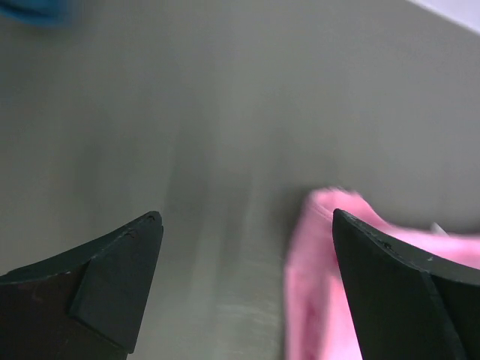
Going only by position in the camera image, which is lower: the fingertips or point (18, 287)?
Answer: Point (18, 287).
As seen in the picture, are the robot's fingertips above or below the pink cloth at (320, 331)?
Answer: Above.
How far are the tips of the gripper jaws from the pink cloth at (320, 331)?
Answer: 10.4 centimetres.
